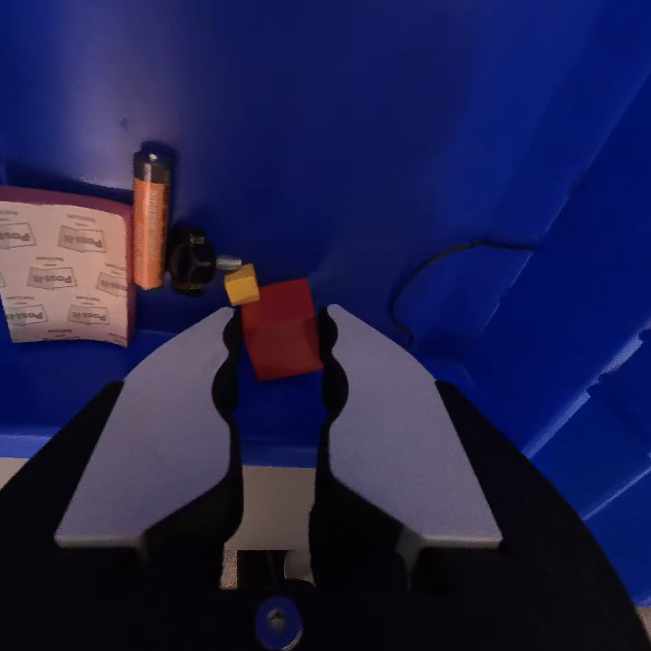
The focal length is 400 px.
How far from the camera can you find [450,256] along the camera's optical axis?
0.16 metres

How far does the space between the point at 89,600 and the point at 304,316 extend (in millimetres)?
96

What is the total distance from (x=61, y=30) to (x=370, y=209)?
98mm

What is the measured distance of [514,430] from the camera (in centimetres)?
16.5

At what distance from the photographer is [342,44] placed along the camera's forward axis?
4.42 inches

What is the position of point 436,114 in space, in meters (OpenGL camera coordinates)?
(0.032, 0.062, -0.128)

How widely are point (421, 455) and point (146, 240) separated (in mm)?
99

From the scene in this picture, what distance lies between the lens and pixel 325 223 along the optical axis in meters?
0.14

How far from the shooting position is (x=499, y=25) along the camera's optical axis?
0.12 meters

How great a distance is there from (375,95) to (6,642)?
5.52 inches

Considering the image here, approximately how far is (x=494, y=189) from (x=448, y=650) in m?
0.14

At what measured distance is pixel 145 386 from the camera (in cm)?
8.8

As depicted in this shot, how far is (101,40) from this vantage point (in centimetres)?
10.0

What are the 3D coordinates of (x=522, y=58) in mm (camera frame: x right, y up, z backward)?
(54, 75, -124)

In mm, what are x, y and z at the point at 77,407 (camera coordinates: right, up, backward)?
(-81, -27, -122)

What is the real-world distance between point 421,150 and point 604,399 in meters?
0.10

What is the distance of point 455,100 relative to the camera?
0.13m

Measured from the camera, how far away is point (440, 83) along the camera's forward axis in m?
0.12
